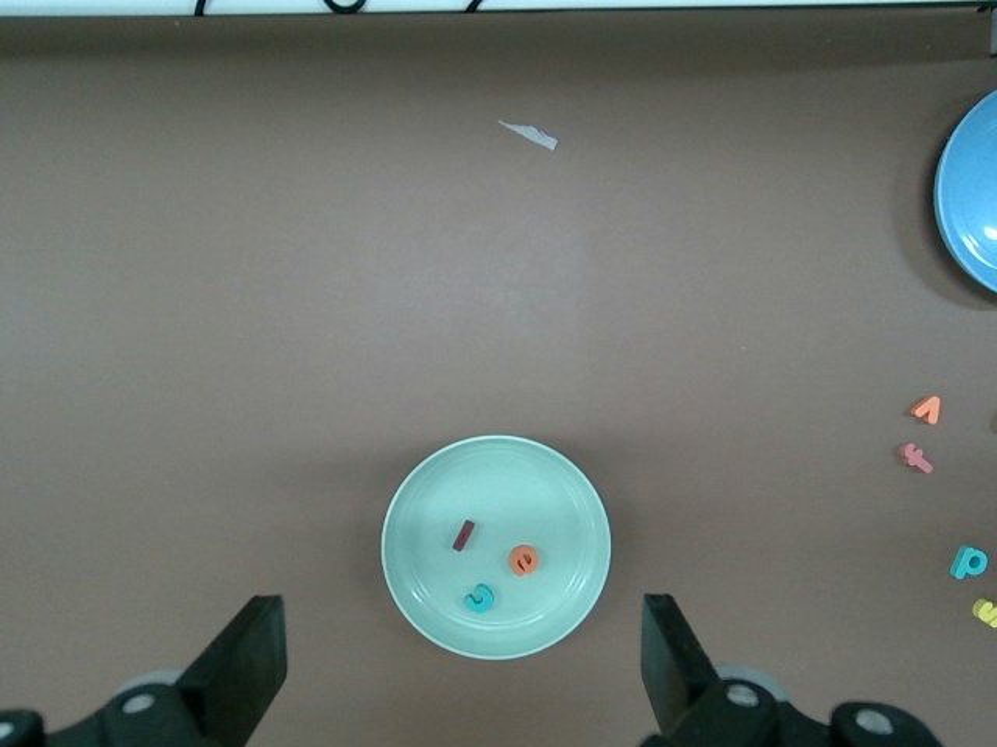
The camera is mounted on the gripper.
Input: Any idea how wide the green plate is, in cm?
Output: 19.6 centimetres
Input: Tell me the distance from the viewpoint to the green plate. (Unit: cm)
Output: 53.6 centimetres
